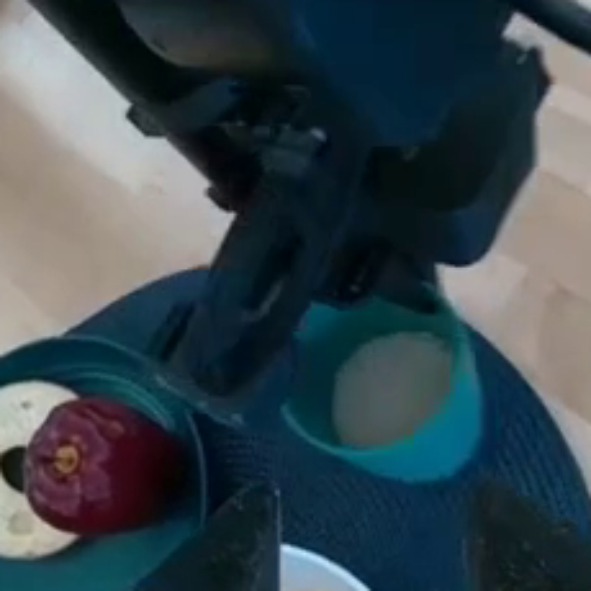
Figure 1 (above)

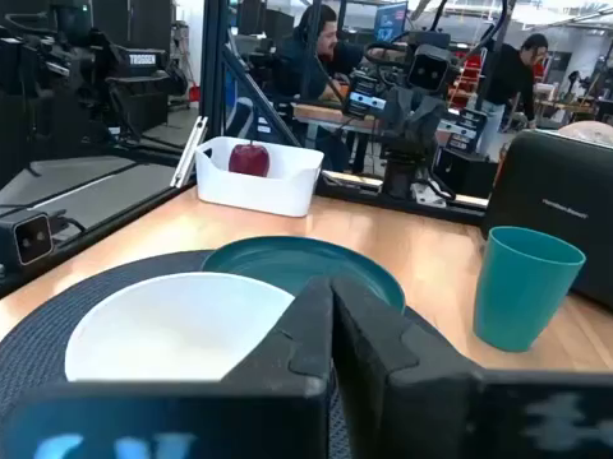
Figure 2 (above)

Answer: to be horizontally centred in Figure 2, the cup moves left.
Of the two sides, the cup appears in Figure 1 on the right.
